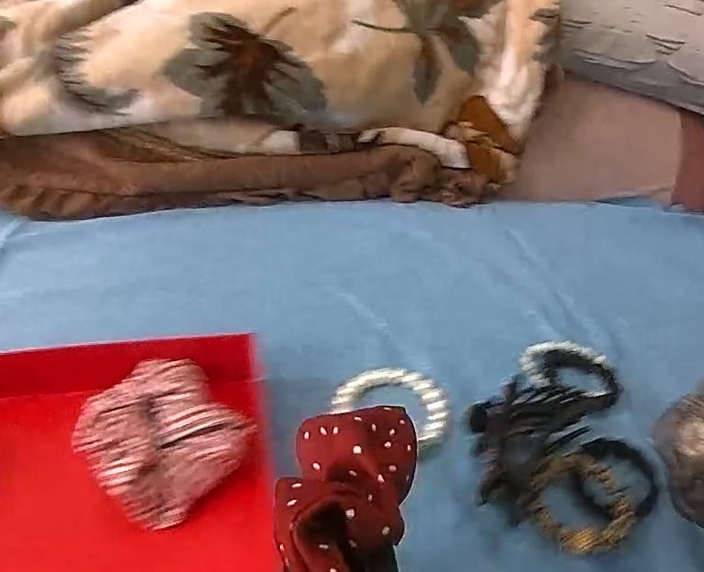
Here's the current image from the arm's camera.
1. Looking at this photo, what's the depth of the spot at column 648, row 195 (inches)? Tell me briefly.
From the viewpoint of this photo, the spot at column 648, row 195 is 26 inches away.
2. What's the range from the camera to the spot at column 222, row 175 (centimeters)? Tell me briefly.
The depth of the spot at column 222, row 175 is 53 centimeters.
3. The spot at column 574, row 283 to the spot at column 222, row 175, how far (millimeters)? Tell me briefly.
The spot at column 574, row 283 and the spot at column 222, row 175 are 335 millimeters apart.
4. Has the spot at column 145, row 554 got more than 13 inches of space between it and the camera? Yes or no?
no
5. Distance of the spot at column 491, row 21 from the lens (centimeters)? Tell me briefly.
The estimated depth of the spot at column 491, row 21 from the camera is 51 centimeters.
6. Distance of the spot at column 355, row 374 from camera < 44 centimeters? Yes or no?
yes
